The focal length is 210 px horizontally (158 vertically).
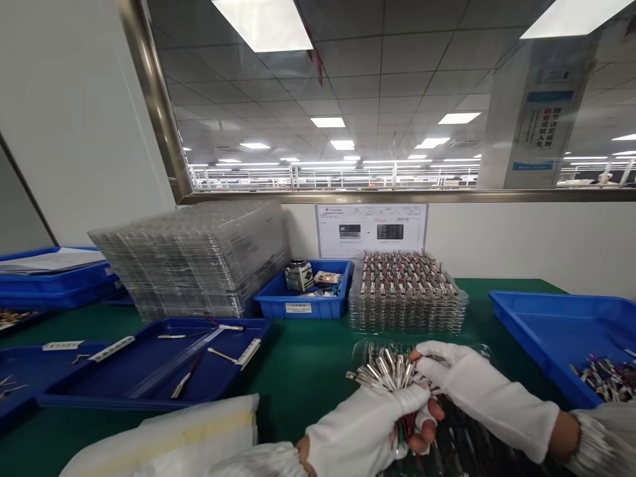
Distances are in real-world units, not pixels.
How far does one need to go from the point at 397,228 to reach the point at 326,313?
341mm

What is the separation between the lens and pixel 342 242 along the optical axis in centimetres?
62.0

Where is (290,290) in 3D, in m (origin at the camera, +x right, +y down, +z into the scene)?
(-0.067, 0.183, 0.585)

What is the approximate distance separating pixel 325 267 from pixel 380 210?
0.928 feet

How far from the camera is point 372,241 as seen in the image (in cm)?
59.5

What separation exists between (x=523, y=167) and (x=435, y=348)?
3.066 m

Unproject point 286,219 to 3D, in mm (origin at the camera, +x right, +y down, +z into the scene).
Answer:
(-84, -71, 612)

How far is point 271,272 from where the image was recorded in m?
0.547

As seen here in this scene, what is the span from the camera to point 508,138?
1.839 m

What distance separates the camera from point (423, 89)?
2410mm

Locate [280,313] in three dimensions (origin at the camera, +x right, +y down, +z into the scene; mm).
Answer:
(-73, 205, 458)

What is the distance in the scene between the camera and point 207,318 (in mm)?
438

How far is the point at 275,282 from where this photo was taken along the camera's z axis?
557 mm

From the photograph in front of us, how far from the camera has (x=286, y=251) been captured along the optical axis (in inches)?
24.51

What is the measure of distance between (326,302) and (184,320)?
0.269 meters

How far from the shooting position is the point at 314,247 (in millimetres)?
651

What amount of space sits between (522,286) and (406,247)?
0.342m
